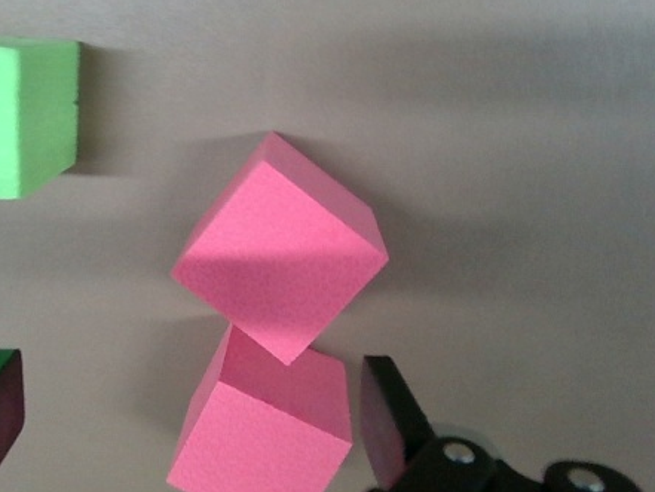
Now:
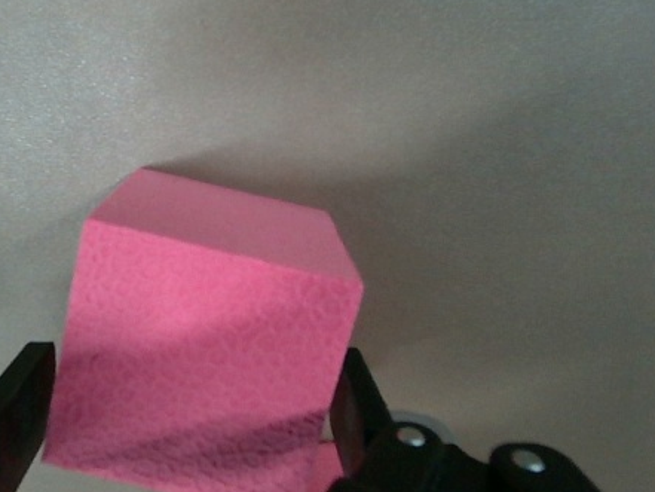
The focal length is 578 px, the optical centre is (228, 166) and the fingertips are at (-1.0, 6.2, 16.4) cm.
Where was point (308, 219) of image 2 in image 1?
[362, 207]
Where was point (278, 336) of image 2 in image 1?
[330, 265]
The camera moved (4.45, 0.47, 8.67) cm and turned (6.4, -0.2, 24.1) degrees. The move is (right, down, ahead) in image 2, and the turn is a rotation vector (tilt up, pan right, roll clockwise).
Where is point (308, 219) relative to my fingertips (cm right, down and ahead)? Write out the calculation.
Same point in image 1: (362, 207)
Lens distortion: small
With the camera's turn undone = (362, 207) rotated by (-6.4, 0.2, -24.1) degrees = (384, 211)
Disparity in x = 384 - 308 = 76 px
Pixels from centre = 384 - 228 = 156 px
Depth = (focal length * move right - pixels from centre * move ahead) / disparity = (578 * 4.45 - 156 * 8.67) / 76 = (2572.1 - 1352.52) / 76 = 1219.58 / 76 = 16.0 cm
Right of the camera = (x - centre x) * depth / focal length = (308 - 228) * 16.0 / 578 = 2.2 cm
Down from the camera = (y - centre y) * depth / focal length = (219 - 166) * 16.0 / 578 = 1.5 cm
From the fingertips = (right, down, depth) - fingertips = (2.2, 1.5, 16.0) - (-1.0, 6.2, 16.4) = (3.2, -4.7, -0.4) cm
Between the fingers? no
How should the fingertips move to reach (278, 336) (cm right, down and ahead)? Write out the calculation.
Same point in image 1: (330, 265)
Lens distortion: small
With the camera's turn undone = (330, 265) rotated by (-6.4, 0.2, -24.1) degrees = (380, 279)
Disparity in x = 380 - 278 = 102 px
Pixels from centre = 380 - 228 = 152 px
Depth = (focal length * move right - pixels from centre * move ahead) / disparity = (578 * 4.45 - 152 * 8.67) / 102 = (2572.1 - 1317.84) / 102 = 1254.26 / 102 = 12.3 cm
Right of the camera = (x - centre x) * depth / focal length = (278 - 228) * 12.3 / 578 = 1.1 cm
Down from the camera = (y - centre y) * depth / focal length = (336 - 166) * 12.3 / 578 = 3.6 cm
From the fingertips = (right, down, depth) - fingertips = (1.1, 3.6, 12.3) - (-1.0, 6.2, 16.4) = (2.1, -2.6, -4.1) cm
Between the fingers? no
